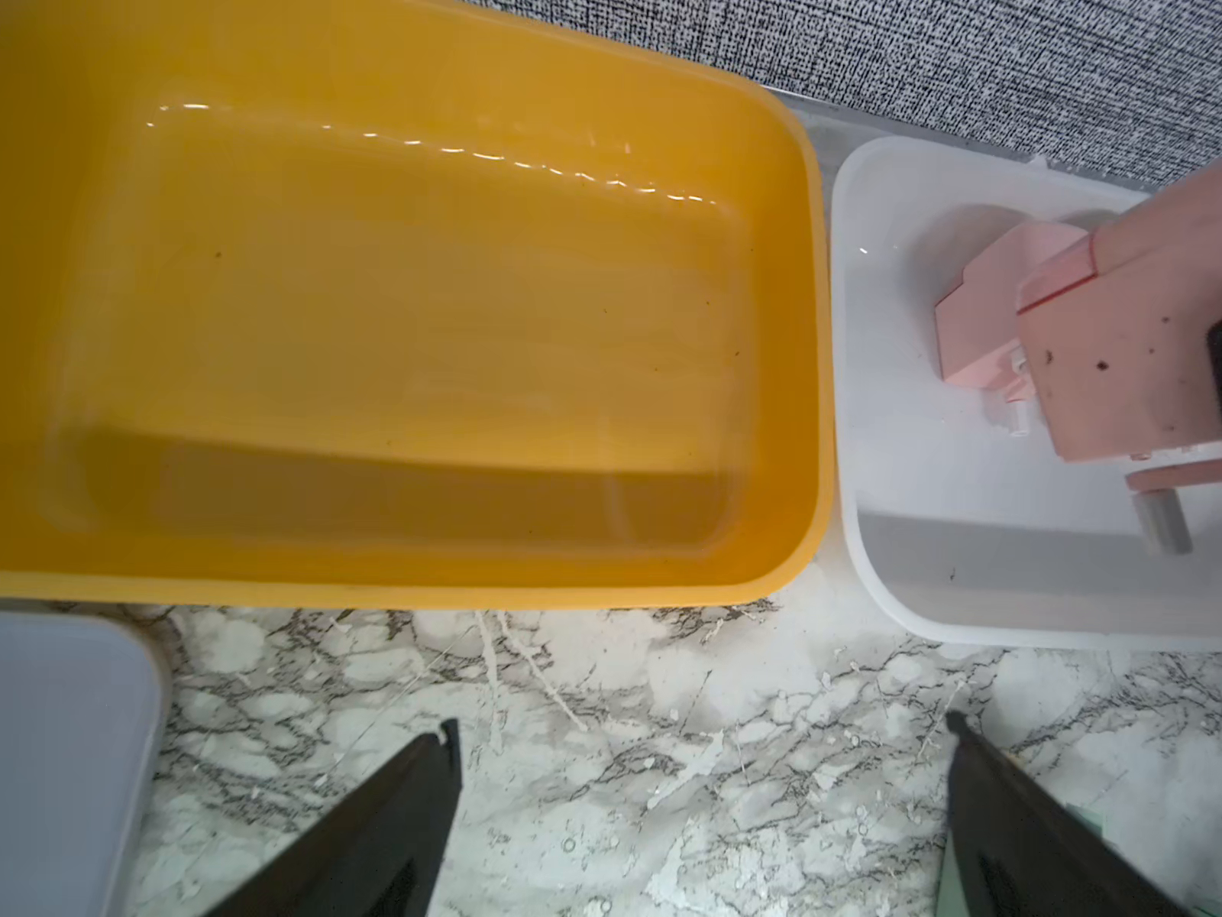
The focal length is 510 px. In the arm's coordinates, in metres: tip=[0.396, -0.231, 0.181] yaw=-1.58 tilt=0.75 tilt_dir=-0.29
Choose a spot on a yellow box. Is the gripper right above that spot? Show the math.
Yellow box: at (415, 358)
Going straight down, the gripper lands at: (603, 661)
Error right in the picture: about -0.100 m
Error up in the picture: about 0.138 m
Picture right, in the arm's axes = (cos(yaw), sin(yaw)) = (cos(-1.58), sin(-1.58)) = (-0.009, -1.000)
Picture up, in the arm's axes = (-sin(yaw), cos(yaw)) = (1.000, -0.009)
Move = error right * picture right + error up * picture up = -0.100 * (-0.009, -1.000) + 0.138 * (1.000, -0.009) = (0.139, 0.099) m
Goal = tip + move = (0.396, -0.231) + (0.139, 0.099) = (0.535, -0.132) m
Length of the move = sqrt(0.139^2 + 0.099^2) = 0.171 m
Lined up (within 0.02 m)? 0.171 >= 0.02, so no
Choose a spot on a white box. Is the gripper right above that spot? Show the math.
White box: at (916, 491)
Going straight down, the gripper lands at: (603, 661)
Error right in the picture: about 0.181 m
Error up in the picture: about 0.087 m
Picture right, in the arm's axes = (cos(yaw), sin(yaw)) = (cos(-1.58), sin(-1.58)) = (-0.009, -1.000)
Picture up, in the arm's axes = (-sin(yaw), cos(yaw)) = (1.000, -0.009)
Move = error right * picture right + error up * picture up = 0.181 * (-0.009, -1.000) + 0.087 * (1.000, -0.009) = (0.085, -0.182) m
Goal = tip + move = (0.396, -0.231) + (0.085, -0.182) = (0.481, -0.413) m
Length of the move = sqrt(0.085^2 + (-0.182)^2) = 0.201 m
Lined up (within 0.02 m)? 0.201 >= 0.02, so no
